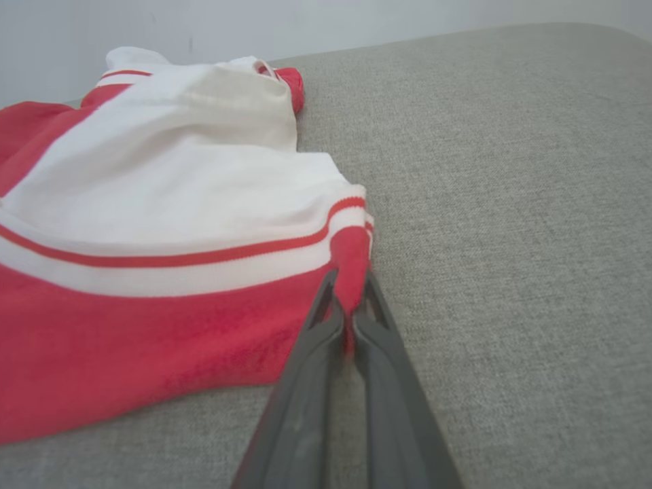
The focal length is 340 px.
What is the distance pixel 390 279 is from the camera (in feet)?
0.379

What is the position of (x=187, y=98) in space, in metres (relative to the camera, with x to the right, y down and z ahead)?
(-0.054, -0.057, 0.139)

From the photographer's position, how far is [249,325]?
0.107 metres

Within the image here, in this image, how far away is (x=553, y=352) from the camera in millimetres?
90

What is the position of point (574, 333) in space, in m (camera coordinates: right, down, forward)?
(0.077, 0.027, 0.092)

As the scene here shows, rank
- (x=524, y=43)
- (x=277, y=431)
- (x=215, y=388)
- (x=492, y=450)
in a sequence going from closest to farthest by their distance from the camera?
(x=277, y=431), (x=492, y=450), (x=215, y=388), (x=524, y=43)

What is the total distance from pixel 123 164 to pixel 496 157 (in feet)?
0.524

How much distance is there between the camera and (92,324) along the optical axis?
0.372ft

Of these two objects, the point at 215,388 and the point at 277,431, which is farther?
the point at 215,388

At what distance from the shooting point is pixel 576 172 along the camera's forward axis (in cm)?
13.8

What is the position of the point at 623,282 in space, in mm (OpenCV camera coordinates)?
(101, 12, 100)

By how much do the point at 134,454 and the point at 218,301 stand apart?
0.160 ft

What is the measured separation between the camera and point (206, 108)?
0.471ft

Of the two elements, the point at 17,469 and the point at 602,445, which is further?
the point at 17,469

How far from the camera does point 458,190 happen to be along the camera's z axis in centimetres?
14.0

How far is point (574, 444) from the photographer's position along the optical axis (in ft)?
0.245

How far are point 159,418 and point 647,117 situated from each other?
264 millimetres

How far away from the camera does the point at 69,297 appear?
0.386 ft

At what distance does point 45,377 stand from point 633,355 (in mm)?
181

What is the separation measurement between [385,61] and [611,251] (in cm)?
22.1

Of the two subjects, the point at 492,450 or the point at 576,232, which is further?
the point at 576,232

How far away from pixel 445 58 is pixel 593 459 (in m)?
0.271

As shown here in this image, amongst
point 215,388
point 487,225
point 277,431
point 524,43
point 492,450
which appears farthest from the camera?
point 524,43
